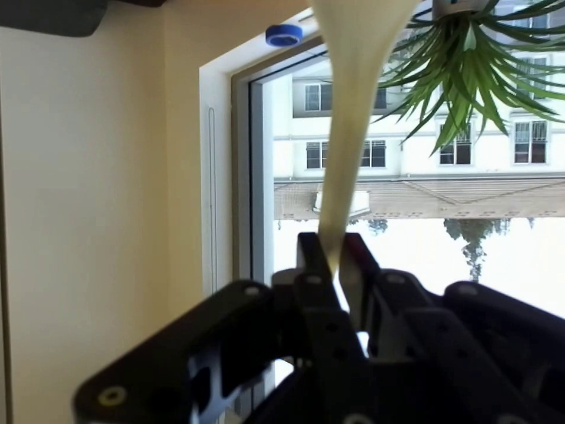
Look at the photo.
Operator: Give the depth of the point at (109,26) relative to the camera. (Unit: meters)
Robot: 1.579 m, roughly.
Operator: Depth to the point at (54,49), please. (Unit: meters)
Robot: About 1.464 m from the camera.
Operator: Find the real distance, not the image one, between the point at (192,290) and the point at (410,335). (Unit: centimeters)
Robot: I'd say 154.8 cm.
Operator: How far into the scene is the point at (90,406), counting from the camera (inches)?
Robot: Maybe 3.0 in.
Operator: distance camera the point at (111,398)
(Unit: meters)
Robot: Roughly 0.079 m.
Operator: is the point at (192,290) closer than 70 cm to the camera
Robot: nope
